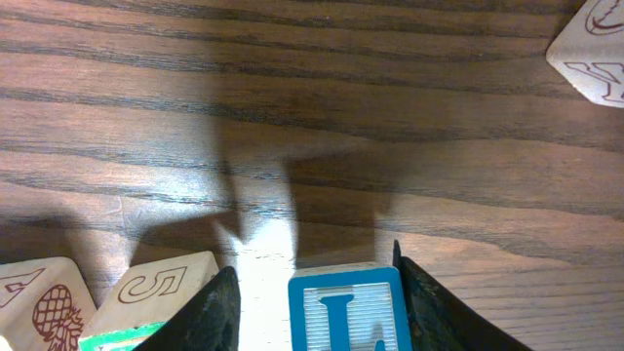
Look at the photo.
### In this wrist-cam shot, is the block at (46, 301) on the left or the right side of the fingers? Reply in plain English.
Left, as far as I can tell.

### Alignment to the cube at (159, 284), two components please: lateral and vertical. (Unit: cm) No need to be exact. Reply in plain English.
Correction is 4 centimeters left and 0 centimeters up.

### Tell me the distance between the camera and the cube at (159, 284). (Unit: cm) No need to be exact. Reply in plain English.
Maybe 9 centimeters.

